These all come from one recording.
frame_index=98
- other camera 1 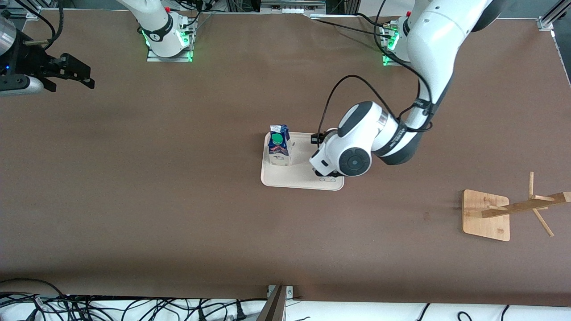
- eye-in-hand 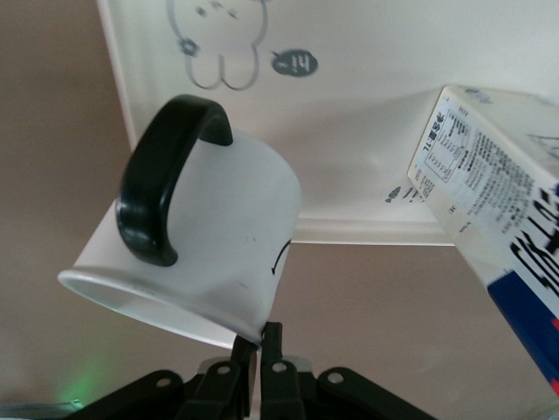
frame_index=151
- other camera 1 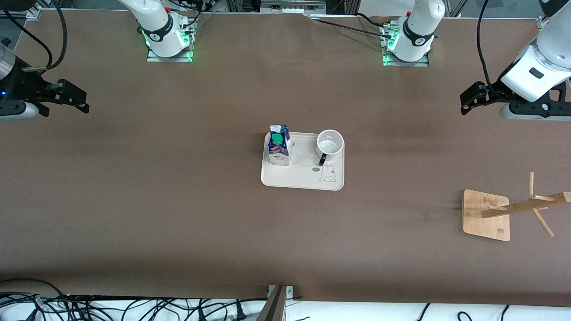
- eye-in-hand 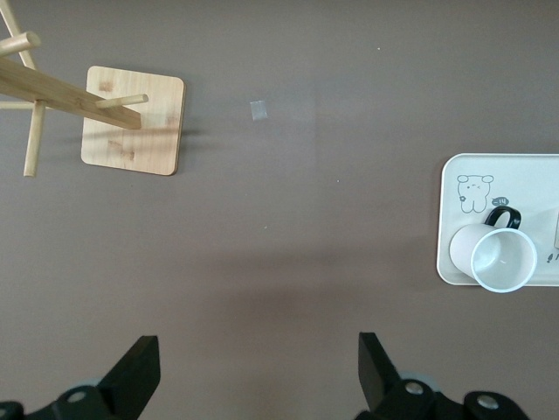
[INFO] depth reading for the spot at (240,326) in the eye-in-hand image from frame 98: 134 millimetres
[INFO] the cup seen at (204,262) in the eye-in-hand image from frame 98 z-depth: 131 millimetres
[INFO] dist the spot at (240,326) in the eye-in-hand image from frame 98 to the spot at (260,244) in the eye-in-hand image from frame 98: 36 millimetres
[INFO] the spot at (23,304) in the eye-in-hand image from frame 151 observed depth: 607 millimetres
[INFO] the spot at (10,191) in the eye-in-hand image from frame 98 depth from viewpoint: 254 millimetres
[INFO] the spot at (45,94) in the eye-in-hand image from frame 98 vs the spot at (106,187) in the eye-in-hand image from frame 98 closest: the spot at (45,94) in the eye-in-hand image from frame 98
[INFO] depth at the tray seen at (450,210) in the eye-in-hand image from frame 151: 562 millimetres
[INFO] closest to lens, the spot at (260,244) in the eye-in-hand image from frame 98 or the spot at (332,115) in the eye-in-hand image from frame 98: the spot at (260,244) in the eye-in-hand image from frame 98
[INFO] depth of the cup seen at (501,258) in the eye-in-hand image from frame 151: 561 millimetres
